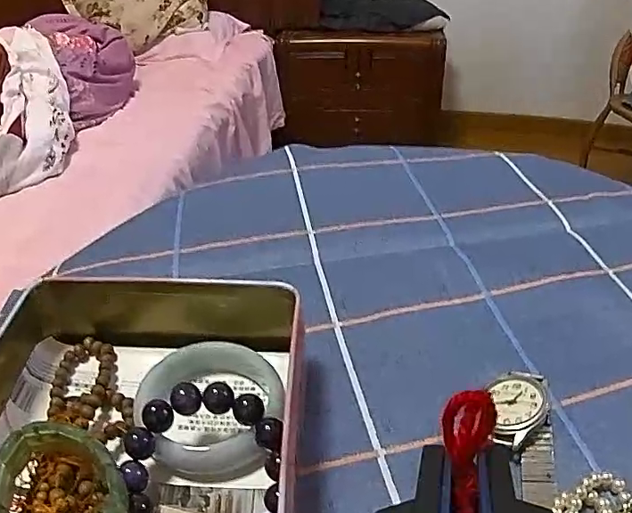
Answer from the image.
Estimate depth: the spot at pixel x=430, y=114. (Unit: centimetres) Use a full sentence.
The estimated depth of the spot at pixel x=430, y=114 from the camera is 170.0 cm.
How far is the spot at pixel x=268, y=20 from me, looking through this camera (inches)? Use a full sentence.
The spot at pixel x=268, y=20 lies at roughly 67.1 in from the camera.
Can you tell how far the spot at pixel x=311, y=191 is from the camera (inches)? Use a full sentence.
The z-distance from the camera to the spot at pixel x=311, y=191 is 16.4 in.
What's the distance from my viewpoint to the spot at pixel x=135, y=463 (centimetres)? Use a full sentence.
The z-distance from the camera to the spot at pixel x=135, y=463 is 20.5 cm.
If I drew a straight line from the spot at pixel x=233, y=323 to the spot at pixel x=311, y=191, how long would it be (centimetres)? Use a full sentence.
The straight-line distance between the spot at pixel x=233, y=323 and the spot at pixel x=311, y=191 is 16.8 cm.
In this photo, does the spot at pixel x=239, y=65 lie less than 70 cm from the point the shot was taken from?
No.
